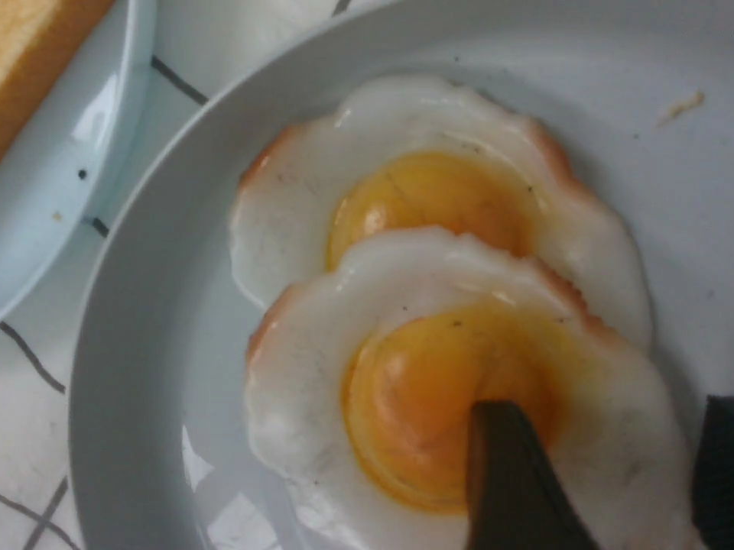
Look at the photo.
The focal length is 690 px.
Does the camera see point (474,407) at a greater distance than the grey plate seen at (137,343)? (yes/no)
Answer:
No.
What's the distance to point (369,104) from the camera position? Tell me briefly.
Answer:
The photo places point (369,104) at a depth of 13 centimetres.
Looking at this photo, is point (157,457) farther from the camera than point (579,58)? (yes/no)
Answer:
Yes.
